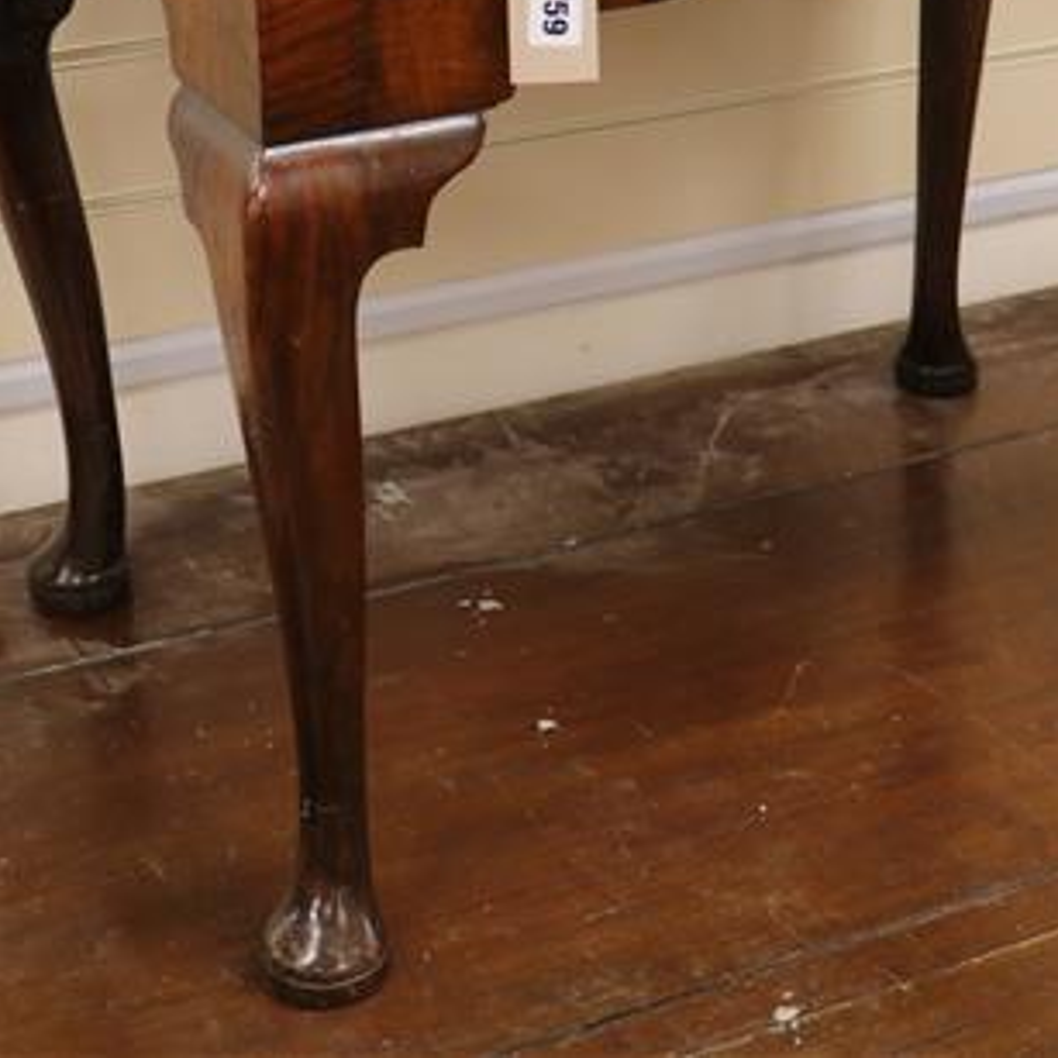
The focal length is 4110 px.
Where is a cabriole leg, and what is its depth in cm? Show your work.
Position in the image: (311, 466)
Edge pixels: (304, 143), (332, 1004)
Size in the image = √((332 - 304)² + (1004 - 143)²) = 861 px
True size ≈ 40.8 cm
Depth = focal length · true size / size in the image = 4110 · 40.8 / 861 = 194.8 cm
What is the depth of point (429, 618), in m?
2.418
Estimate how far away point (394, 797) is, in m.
2.213
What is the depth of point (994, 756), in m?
2.271
